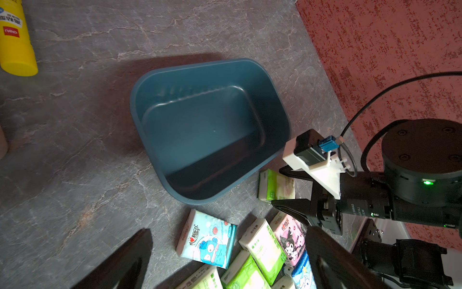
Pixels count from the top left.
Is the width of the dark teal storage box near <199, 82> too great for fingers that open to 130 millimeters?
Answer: Yep.
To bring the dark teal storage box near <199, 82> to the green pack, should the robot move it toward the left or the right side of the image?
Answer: right
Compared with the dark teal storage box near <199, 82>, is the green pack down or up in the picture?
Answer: down
